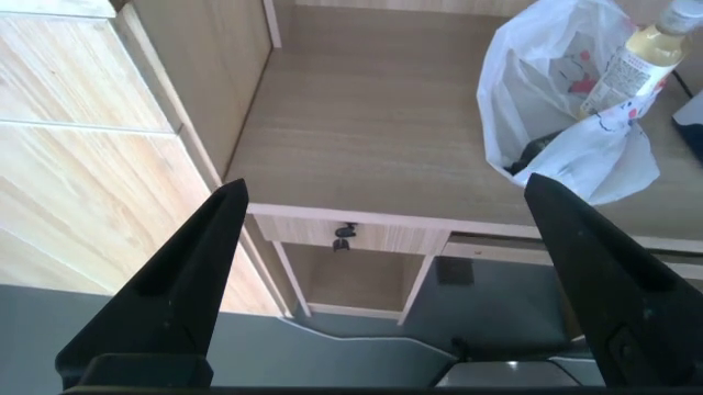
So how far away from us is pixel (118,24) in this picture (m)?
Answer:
0.291 m
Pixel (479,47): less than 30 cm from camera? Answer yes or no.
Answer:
No
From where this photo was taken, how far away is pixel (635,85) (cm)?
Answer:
47.7 cm
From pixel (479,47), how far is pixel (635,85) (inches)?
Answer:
10.5 in
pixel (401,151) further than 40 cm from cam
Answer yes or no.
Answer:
Yes
